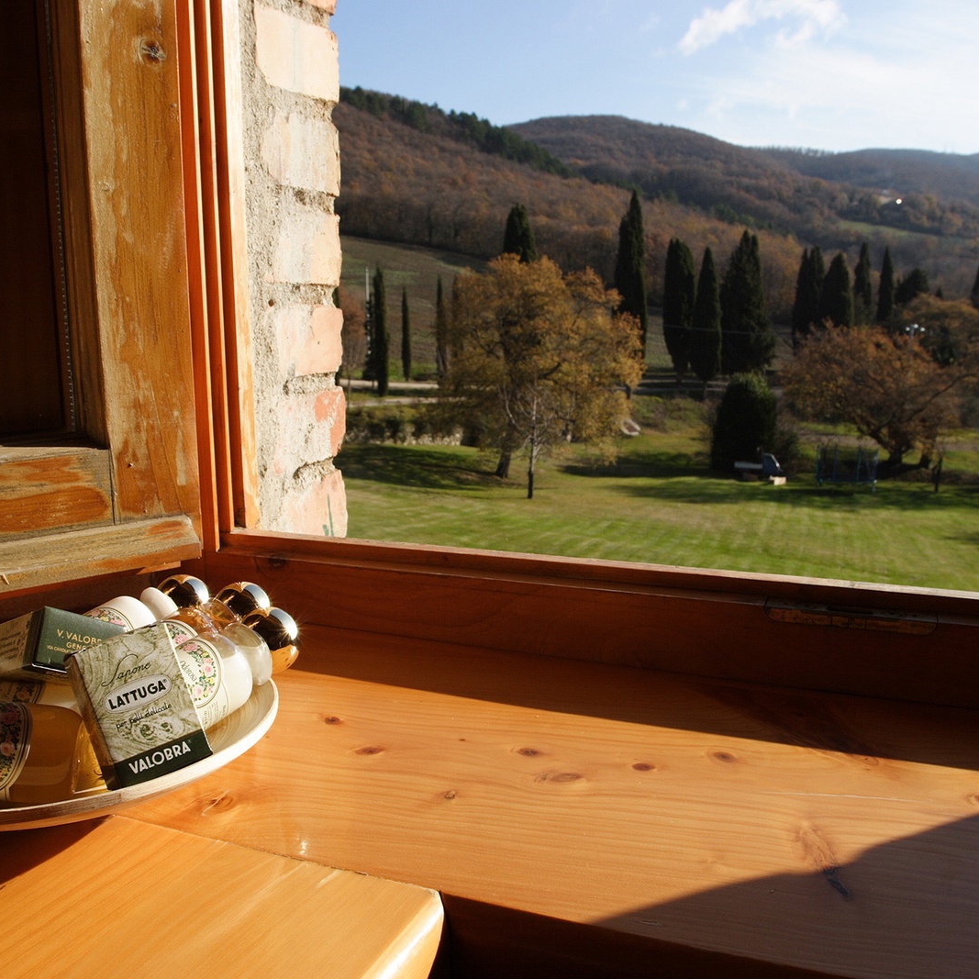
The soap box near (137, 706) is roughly 4.7cm across.
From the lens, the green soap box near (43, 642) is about 50.3cm away.
